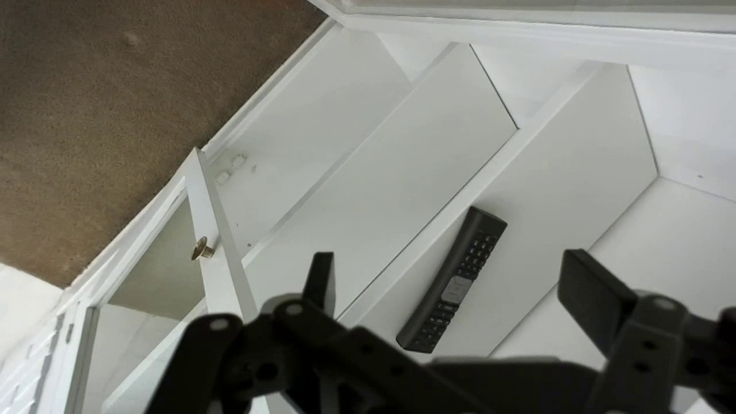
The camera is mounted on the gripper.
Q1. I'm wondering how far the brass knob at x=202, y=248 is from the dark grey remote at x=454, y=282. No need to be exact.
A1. Measured point to point, the dark grey remote at x=454, y=282 and the brass knob at x=202, y=248 are 0.37m apart.

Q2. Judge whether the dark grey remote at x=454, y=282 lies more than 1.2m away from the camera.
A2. no

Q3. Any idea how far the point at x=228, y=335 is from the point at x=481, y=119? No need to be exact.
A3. Between the point at x=228, y=335 and the point at x=481, y=119, the distance is 0.77m.

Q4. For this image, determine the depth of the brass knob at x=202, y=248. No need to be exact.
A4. The brass knob at x=202, y=248 appears at a camera distance of 0.62m.

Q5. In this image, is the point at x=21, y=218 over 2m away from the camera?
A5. no

